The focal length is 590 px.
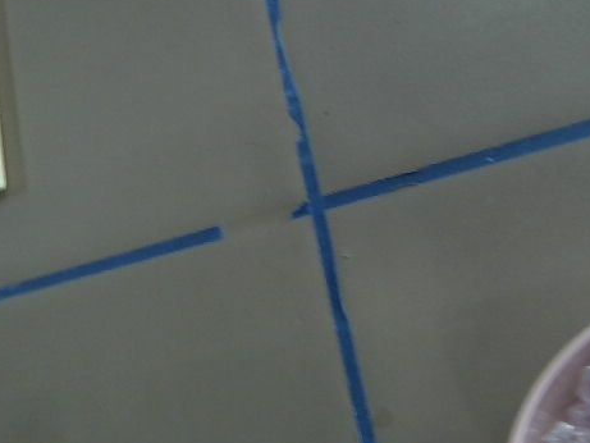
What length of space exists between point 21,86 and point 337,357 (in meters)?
0.357

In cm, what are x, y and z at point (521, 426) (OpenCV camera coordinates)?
(11.4, 10.3, 29.4)

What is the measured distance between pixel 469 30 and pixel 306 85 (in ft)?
0.374

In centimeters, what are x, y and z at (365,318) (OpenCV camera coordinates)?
(4.6, 6.3, 38.3)

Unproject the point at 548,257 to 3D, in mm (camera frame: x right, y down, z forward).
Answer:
(149, 21, 343)

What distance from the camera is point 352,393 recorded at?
0.382 metres

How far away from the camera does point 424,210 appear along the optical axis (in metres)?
0.374

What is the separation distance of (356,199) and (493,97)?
10.7 centimetres

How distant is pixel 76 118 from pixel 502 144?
13.24 inches

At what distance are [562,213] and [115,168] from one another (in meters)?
0.328

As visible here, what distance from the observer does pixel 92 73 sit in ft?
1.605

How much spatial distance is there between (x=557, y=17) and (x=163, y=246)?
1.018 ft

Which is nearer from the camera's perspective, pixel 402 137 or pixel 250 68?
pixel 402 137

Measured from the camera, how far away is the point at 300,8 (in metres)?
0.421

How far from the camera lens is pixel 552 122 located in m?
0.348

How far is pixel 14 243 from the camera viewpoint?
0.504 m

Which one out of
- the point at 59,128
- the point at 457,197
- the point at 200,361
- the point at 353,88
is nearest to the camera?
the point at 457,197

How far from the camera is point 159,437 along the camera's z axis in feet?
1.428

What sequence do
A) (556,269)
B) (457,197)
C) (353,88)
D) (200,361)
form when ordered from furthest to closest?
1. (200,361)
2. (353,88)
3. (457,197)
4. (556,269)

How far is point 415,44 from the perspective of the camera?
38.5 cm

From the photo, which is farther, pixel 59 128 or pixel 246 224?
pixel 59 128

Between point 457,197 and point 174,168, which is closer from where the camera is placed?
point 457,197

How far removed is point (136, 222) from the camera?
0.460 m
